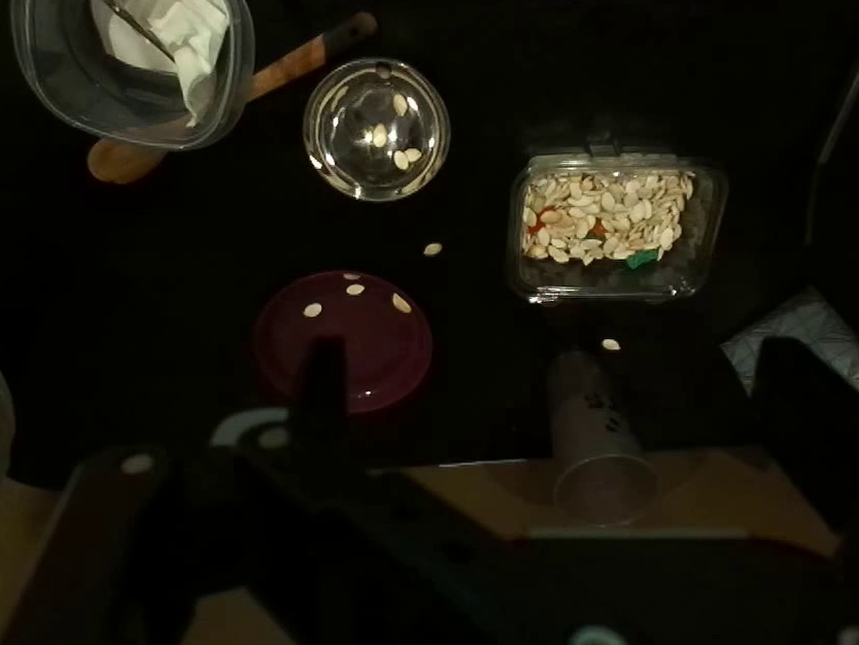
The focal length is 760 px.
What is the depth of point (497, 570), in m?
0.080
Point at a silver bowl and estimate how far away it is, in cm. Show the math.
Position in the image: (350, 127)
Edge pixels: (324, 78), (428, 182)
Apparent size = √((428 − 324)² + (182 − 78)²) = 147 px
Physical size ≈ 12.3 cm
Distance from the camera = focal length × physical size / apparent size = 760 × 12.3 / 147 = 63.6 cm
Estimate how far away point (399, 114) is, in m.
0.649
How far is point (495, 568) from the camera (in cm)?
8.1
